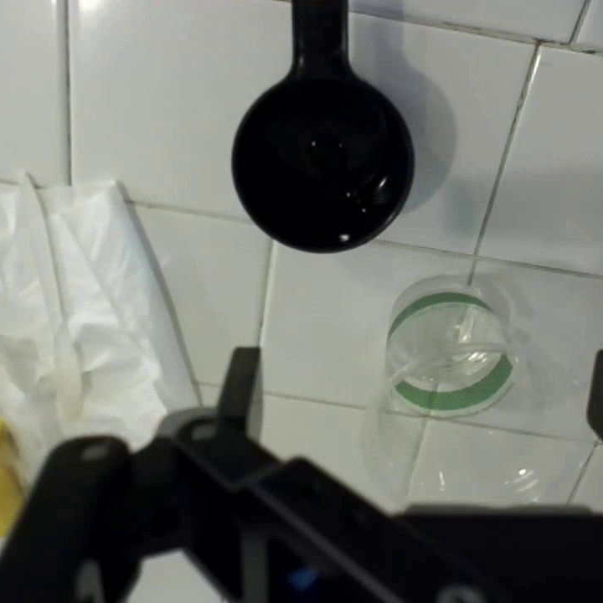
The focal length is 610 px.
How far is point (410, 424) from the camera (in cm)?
39.6
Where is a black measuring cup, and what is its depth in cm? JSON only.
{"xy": [323, 167], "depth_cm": 31.6}
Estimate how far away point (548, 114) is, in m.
0.305
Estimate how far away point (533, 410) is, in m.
0.388
